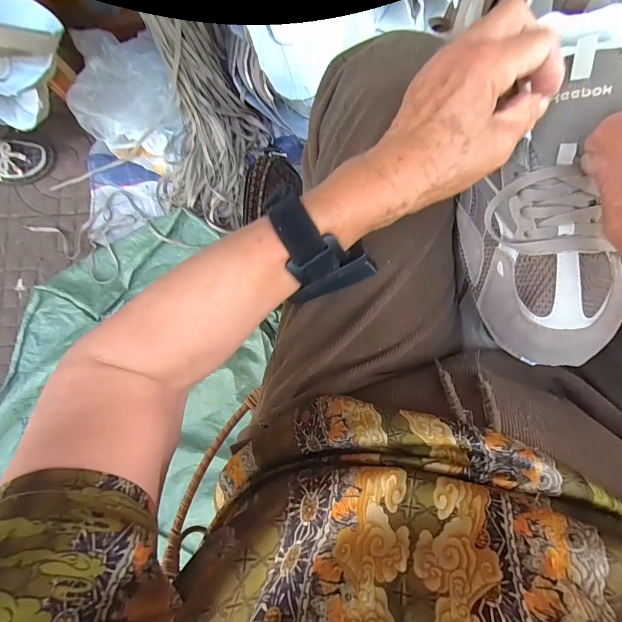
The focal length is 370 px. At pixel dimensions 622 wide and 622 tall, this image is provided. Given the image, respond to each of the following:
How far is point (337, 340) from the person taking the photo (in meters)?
0.31

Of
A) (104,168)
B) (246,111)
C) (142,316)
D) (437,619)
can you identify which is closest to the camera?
(437,619)

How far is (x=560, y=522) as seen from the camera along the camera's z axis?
0.18 meters

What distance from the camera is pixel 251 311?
23.4cm

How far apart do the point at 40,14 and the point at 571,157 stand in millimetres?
690

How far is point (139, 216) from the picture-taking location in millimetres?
788

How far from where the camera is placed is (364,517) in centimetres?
18.9

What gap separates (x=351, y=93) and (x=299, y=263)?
180 millimetres

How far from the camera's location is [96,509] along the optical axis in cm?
15.7

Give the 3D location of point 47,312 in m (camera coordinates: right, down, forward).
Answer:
(-0.571, 0.003, 0.793)

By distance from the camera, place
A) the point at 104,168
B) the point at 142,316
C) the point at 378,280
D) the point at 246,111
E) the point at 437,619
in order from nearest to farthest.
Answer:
the point at 437,619
the point at 142,316
the point at 378,280
the point at 246,111
the point at 104,168

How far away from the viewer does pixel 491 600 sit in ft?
0.48

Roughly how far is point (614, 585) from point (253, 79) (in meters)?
0.76

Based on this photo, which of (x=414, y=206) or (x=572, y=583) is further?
(x=414, y=206)

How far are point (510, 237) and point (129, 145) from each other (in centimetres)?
75.6

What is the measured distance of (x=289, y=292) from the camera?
24.3 cm

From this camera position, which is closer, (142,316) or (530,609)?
(530,609)

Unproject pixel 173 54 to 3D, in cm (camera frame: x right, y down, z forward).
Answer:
(-22.9, -42.5, 60.6)

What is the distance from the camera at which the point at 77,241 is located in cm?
80.8

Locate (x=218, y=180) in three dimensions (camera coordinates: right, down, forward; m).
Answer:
(-0.186, -0.263, 0.736)

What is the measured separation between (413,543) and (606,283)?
0.737ft

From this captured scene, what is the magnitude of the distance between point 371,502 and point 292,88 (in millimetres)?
571

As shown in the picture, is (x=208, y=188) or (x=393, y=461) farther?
(x=208, y=188)
